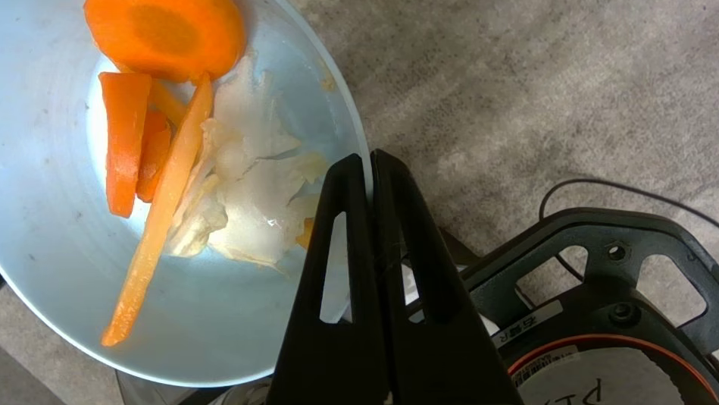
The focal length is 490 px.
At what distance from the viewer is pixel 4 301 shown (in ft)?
2.909

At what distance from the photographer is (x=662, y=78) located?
0.678m

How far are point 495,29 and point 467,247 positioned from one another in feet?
1.070

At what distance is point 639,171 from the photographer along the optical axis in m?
0.730

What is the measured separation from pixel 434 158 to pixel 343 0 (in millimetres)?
259

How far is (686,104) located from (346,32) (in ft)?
1.564

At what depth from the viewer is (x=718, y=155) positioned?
2.354 feet

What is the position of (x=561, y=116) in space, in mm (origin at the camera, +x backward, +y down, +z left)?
(-701, -121, -283)

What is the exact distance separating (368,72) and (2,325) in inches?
33.87

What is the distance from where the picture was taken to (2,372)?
3.156 ft

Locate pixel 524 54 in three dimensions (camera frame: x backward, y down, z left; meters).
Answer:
(-0.671, -0.201, -0.224)

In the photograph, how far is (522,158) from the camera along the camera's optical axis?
726 mm

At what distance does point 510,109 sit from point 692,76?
0.786ft

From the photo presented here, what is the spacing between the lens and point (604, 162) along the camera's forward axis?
0.726 m

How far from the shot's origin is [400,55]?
676mm

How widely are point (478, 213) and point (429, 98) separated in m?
0.194

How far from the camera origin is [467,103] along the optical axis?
27.48 inches

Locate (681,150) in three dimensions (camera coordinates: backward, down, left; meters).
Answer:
(-0.716, -0.074, -0.457)
